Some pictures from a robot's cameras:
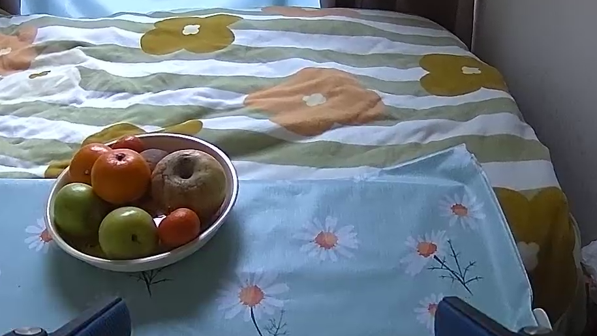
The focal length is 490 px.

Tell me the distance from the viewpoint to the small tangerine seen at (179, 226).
approx. 41.9 centimeters
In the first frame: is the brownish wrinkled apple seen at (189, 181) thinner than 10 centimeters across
yes
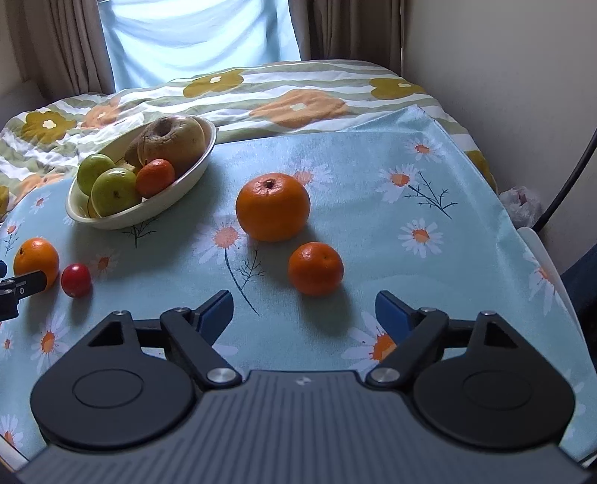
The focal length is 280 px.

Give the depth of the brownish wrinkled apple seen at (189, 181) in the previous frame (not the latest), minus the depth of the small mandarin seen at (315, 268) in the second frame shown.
27.3 centimeters
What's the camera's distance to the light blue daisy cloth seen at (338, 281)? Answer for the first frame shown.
approx. 43.4 centimeters
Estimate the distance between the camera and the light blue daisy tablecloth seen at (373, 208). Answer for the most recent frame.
approx. 24.2 centimeters
